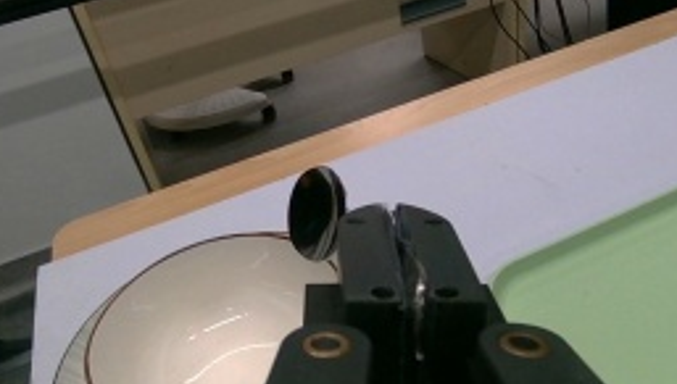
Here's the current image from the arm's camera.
(1) Work out how far the cream bowl located at (193, 345) is from the camera's viewpoint. Measure in cm.
Solution: 28
(2) what depth is the surface at (259, 288) at
Measure in cm.
Solution: 29
(3) Tell me the distance between the camera and the surface at (322, 67). Measure in cm.
Solution: 228
(4) From the camera's point of view, how much farther is the surface at (615, 372) than the surface at (404, 359)? Measure in cm.
Solution: 19
